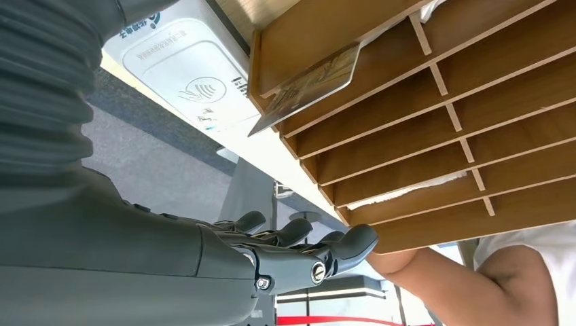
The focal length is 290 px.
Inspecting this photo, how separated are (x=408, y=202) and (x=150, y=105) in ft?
4.35

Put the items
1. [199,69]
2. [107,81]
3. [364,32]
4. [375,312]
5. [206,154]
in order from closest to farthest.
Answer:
[364,32] < [199,69] < [107,81] < [206,154] < [375,312]

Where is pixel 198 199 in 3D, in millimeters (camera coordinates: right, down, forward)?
(-645, 237, 2133)

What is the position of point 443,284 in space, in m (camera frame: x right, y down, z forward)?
(0.300, 0.226, 0.555)

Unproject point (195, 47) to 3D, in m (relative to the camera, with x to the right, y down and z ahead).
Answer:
(-0.066, -0.085, 0.209)

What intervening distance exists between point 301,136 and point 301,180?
0.702 feet

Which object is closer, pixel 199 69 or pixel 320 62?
pixel 320 62

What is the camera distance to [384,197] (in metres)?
0.23

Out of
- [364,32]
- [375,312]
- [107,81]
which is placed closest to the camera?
[364,32]

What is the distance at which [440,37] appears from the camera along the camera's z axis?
15.5 cm

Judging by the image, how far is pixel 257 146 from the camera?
359mm

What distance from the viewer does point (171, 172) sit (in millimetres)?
1801

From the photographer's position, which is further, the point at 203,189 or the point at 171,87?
the point at 203,189

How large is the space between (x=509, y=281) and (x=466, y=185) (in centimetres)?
49.0

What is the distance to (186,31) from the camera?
19.9cm

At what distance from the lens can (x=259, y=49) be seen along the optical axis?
0.22 m

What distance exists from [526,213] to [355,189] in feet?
0.38

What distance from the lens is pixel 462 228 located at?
218 mm

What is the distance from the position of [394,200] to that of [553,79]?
120 millimetres

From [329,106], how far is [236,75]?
0.09 meters

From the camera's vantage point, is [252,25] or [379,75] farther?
[252,25]

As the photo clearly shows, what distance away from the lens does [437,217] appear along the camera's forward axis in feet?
0.76

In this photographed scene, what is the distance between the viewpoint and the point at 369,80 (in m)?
0.17
